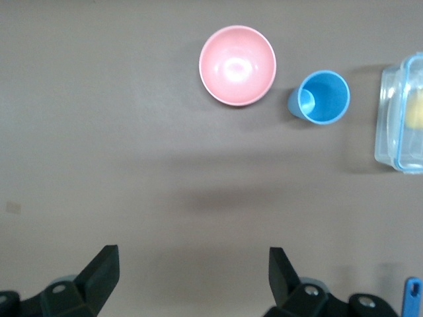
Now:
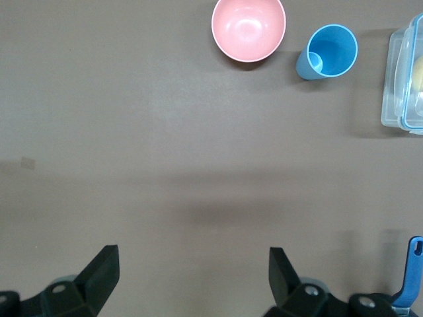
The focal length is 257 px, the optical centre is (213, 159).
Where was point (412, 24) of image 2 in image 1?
[403, 66]
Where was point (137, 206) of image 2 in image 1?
[129, 247]
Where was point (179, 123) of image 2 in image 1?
[169, 164]
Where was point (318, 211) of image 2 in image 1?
[313, 247]
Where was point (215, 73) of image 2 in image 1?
[204, 113]
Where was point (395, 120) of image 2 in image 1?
[389, 159]
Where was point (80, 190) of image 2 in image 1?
[69, 233]
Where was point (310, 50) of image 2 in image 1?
[302, 88]
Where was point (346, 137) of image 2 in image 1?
[340, 173]
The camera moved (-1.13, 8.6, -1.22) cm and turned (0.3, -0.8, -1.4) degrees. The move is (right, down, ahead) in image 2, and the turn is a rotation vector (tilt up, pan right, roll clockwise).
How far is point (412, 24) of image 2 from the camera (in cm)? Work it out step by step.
Match in image 1: (403, 66)
Lens distortion: small
Without the rotation = (403, 66) rotated by (-0.3, 0.8, 1.4) degrees = (410, 71)
Parallax in y = 71 - 24 = 47 px
Pixels from centre = 71 - 159 = -88 px
Depth = (focal length · move down - pixels from centre · move ahead) / parallax = (257 · 8.6 - (-88) · (-1.22)) / 47 = (2210.2 - 107.36) / 47 = 2102.84 / 47 = 44.7 cm
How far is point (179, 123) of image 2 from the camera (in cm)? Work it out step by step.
Match in image 1: (169, 164)
Lens distortion: small
Without the rotation = (169, 164) rotated by (-0.3, 0.8, 1.4) degrees = (173, 164)
Parallax in y = 164 - 123 = 41 px
Pixels from centre = 164 - 159 = 5 px
Depth = (focal length · move down - pixels from centre · move ahead) / parallax = (257 · 8.6 - 5 · (-1.22)) / 41 = (2210.2 - (-6.1)) / 41 = 2216.3 / 41 = 54.1 cm
